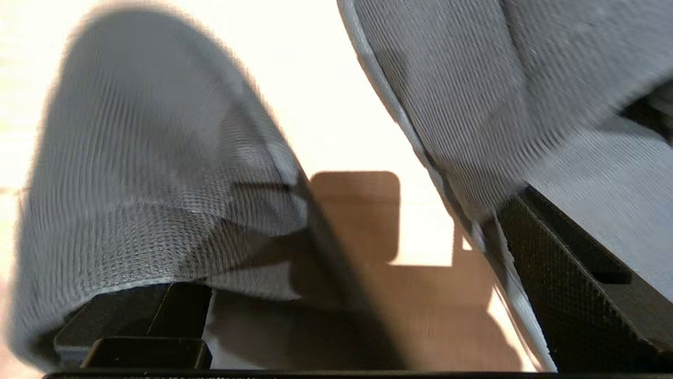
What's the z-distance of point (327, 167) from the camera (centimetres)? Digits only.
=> 13.6
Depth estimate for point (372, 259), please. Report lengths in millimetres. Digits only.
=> 136
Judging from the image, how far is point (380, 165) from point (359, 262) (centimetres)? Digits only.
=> 4.0
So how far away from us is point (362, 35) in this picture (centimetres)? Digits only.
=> 13.6
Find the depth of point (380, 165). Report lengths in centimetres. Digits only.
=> 13.9
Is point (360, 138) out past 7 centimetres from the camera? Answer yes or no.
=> yes
